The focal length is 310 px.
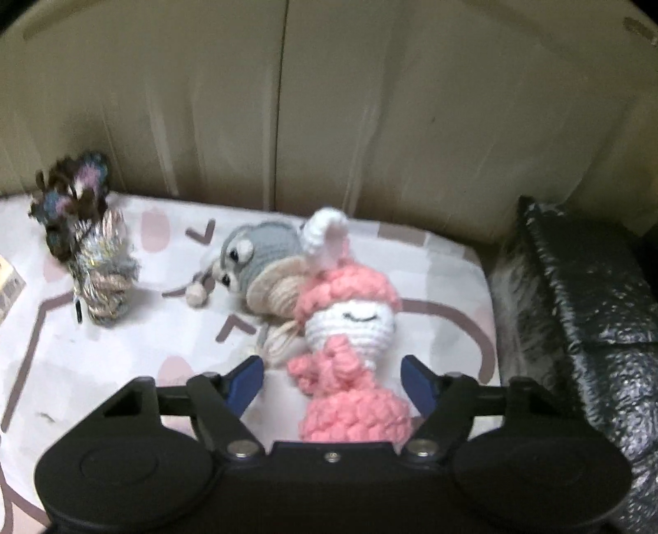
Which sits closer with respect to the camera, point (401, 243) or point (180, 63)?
point (180, 63)

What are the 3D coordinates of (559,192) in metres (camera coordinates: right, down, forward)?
(0.196, -0.080, 0.207)

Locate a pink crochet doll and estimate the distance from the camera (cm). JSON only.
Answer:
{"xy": [353, 362], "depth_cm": 12.6}

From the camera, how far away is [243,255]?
6.43 inches

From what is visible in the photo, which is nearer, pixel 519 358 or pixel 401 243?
pixel 519 358

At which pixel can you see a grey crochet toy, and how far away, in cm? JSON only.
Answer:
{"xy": [259, 250], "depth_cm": 16.6}

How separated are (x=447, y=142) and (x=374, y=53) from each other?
8.3 cm

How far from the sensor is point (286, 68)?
0.518 ft

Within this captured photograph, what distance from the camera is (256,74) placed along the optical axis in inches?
6.32

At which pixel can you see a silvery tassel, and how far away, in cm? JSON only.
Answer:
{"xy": [103, 275], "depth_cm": 14.8}

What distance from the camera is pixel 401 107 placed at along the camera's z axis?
0.576ft

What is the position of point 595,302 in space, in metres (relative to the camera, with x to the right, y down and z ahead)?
(0.163, 0.013, 0.140)

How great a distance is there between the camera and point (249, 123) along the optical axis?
0.627 ft

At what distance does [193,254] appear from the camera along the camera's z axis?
0.21 m

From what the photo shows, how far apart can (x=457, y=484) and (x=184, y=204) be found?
10.09 inches

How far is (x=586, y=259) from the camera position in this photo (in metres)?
0.16

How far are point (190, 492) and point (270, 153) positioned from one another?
0.22m

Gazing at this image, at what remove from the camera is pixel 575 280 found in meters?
0.15

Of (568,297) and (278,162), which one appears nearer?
(568,297)

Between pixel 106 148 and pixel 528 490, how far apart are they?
0.33m
